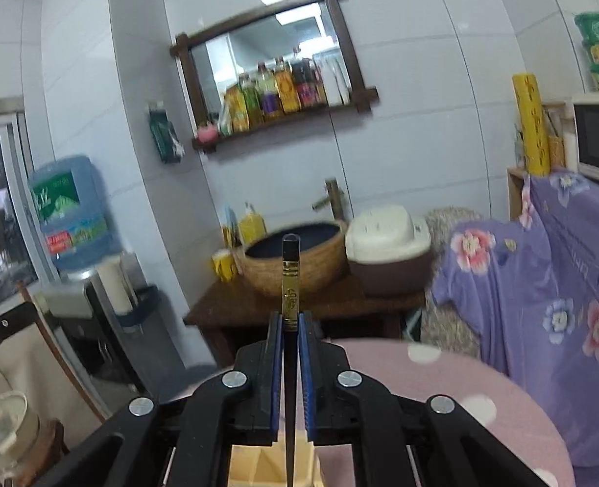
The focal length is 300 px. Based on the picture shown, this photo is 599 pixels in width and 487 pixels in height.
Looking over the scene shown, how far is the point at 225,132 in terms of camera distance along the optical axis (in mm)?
1102

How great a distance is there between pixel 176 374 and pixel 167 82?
122.0 cm

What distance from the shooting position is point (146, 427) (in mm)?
54

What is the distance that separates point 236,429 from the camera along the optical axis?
62mm

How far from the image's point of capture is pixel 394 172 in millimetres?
1120

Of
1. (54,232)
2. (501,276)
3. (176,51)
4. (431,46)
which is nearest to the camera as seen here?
(501,276)

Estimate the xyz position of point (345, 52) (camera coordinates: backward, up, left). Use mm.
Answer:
(-961, 717, -179)

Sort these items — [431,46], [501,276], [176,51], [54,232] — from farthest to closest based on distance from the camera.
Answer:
[176,51], [431,46], [54,232], [501,276]

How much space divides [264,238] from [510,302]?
2.876 ft

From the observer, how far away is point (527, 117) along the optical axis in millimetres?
742

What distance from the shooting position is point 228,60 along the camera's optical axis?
108.4 centimetres

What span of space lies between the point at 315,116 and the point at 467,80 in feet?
2.114

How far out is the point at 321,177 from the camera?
1.187 metres

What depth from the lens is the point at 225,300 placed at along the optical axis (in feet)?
3.410

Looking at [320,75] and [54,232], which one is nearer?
[54,232]

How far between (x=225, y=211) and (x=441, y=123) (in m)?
0.980

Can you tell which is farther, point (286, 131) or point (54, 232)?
point (286, 131)

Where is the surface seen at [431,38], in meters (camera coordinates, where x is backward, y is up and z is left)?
(-0.888, 0.795, -0.522)

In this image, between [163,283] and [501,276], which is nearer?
[501,276]

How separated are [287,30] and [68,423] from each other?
181.0 centimetres

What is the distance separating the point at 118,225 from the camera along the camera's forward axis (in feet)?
3.219

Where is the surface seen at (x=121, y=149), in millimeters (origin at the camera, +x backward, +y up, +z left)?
(-872, 324, 612)

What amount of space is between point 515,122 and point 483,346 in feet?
2.942
